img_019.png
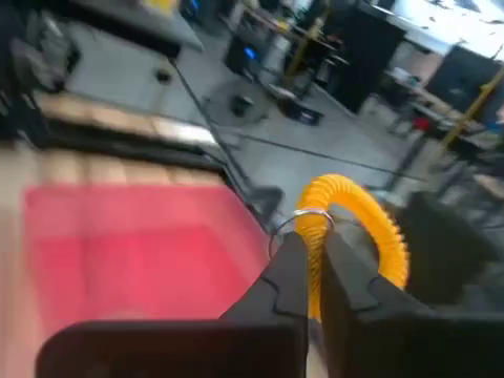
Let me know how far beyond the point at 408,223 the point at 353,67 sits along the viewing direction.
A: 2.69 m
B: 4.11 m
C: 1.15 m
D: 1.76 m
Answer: A
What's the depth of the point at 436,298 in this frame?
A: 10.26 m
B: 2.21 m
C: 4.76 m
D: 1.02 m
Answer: B
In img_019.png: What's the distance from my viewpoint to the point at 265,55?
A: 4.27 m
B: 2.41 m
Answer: A
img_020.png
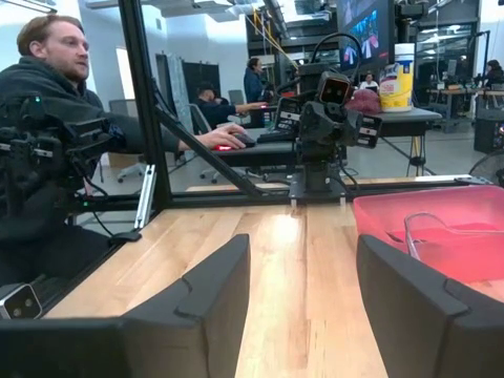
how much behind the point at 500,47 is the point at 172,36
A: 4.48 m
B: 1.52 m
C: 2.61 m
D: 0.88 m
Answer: D
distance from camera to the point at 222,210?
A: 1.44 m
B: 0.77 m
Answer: B
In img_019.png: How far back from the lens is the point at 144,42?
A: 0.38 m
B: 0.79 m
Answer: B
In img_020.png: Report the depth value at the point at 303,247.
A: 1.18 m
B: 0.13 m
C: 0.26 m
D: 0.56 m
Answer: D
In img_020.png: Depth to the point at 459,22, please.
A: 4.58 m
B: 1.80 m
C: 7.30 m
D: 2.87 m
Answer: A
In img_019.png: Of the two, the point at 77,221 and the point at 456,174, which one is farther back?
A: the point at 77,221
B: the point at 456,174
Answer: B
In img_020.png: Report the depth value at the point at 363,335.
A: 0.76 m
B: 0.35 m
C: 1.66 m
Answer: B
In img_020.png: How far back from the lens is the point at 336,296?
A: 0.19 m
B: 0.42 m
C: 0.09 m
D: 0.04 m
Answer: B
